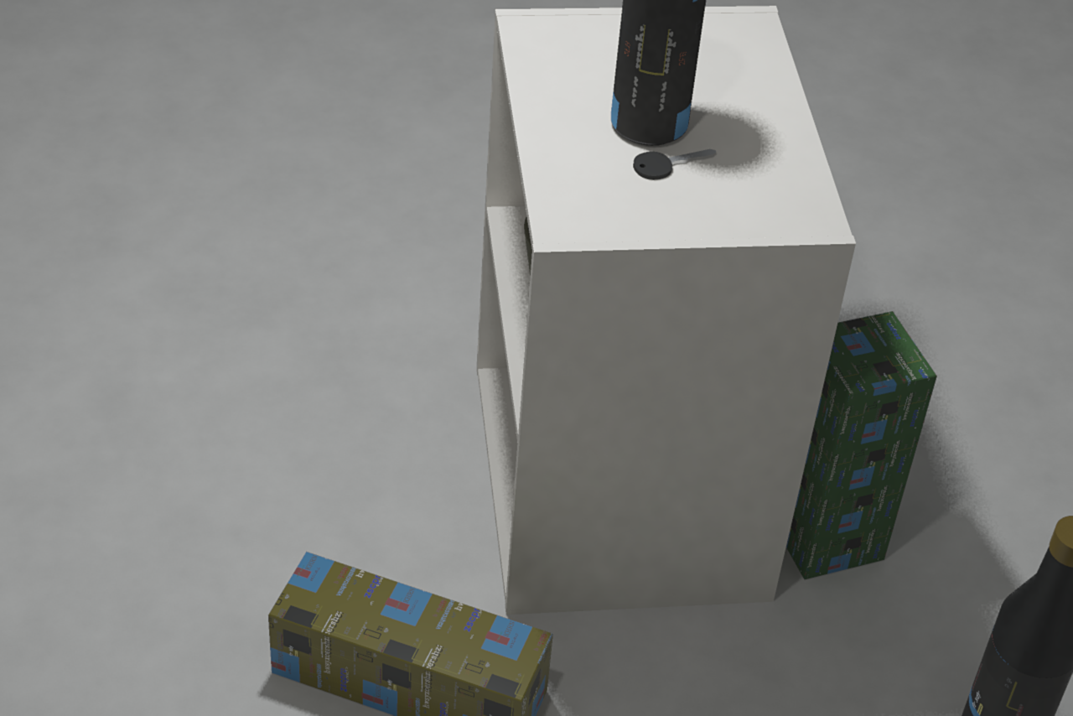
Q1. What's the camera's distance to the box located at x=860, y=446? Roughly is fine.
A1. ~1.4 m.

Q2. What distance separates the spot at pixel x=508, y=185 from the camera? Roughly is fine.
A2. ~1.5 m.

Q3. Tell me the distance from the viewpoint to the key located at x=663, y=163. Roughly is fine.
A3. ~1.3 m.

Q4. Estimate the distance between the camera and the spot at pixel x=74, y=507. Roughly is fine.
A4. ~1.5 m.

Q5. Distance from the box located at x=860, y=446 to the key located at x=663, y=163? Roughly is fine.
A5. ~0.3 m.

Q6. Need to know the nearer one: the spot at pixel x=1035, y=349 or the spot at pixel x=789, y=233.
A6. The spot at pixel x=789, y=233.

